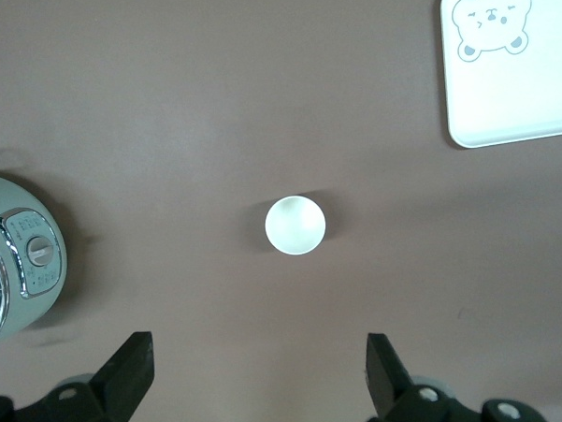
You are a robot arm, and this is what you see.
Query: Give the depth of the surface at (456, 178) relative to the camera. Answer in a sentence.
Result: The surface at (456, 178) has a depth from the camera of 52.7cm.
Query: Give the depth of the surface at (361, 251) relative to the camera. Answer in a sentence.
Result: The surface at (361, 251) has a depth from the camera of 55.4cm.
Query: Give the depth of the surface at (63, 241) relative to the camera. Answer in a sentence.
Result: The surface at (63, 241) has a depth from the camera of 54.5cm.
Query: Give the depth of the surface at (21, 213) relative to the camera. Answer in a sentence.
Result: The surface at (21, 213) has a depth from the camera of 48.7cm.
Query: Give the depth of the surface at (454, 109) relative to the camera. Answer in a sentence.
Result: The surface at (454, 109) has a depth from the camera of 50.6cm.
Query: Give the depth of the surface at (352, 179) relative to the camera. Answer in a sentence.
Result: The surface at (352, 179) has a depth from the camera of 53.4cm.
